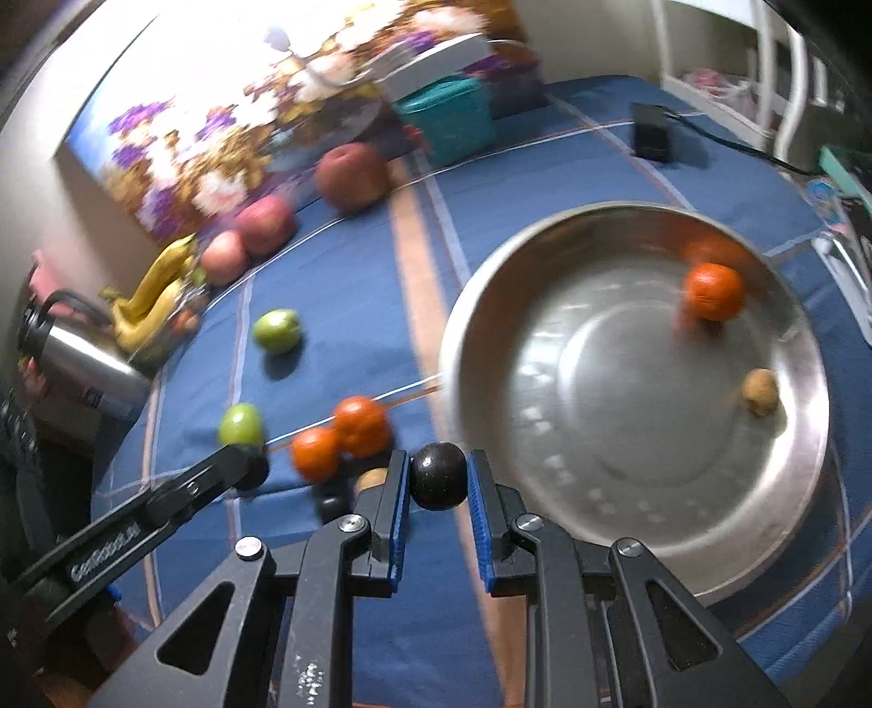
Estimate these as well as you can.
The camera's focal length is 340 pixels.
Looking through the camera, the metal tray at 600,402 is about 165 mm away.
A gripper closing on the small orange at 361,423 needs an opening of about 31 mm.
